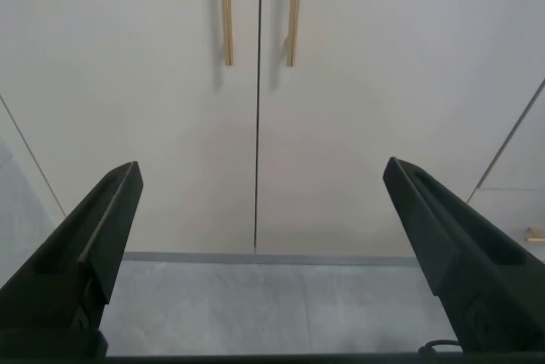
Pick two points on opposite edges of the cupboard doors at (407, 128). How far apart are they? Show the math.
Actual size ≈ 40.0 cm
Endpoints: (259, 128), (510, 128)
Size in the image = 510 − 259 = 251 px
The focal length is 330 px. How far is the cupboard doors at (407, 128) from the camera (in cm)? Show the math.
Depth = focal length × actual size / size in the image = 330 × 40.0 / 251 = 52.6 cm
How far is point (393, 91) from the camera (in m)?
0.471
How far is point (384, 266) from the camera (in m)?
0.828
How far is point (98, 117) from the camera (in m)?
0.501
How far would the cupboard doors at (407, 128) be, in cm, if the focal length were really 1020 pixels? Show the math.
Depth = focal length × actual size / size in the image = 1020 × 40.0 / 251 = 162.5 cm
